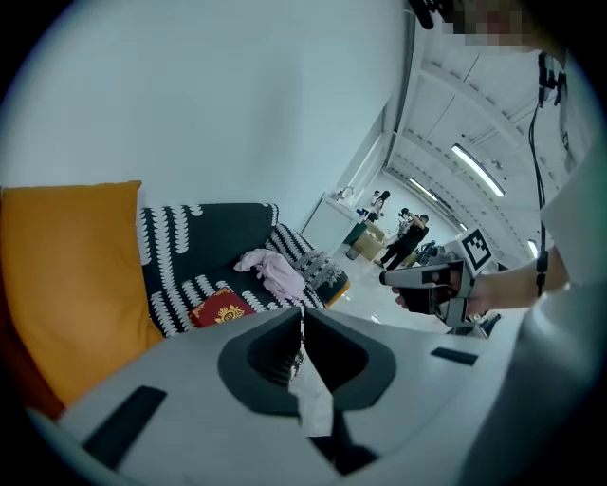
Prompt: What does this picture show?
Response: A fisheye view past a gripper shows a sofa with an orange cushion, a patterned cover and some crumpled fabric, with a person's arm holding a device on the right and people in the room behind.

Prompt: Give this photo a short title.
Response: Gripper view of a covered sofa

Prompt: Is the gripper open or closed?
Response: It looks closed

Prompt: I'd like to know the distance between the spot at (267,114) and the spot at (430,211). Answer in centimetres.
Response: 582.5 cm

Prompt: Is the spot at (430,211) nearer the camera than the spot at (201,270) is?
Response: no

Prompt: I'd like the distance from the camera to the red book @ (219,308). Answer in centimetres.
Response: 42.1 cm

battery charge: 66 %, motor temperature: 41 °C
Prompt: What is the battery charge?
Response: The battery charge is 66 %.

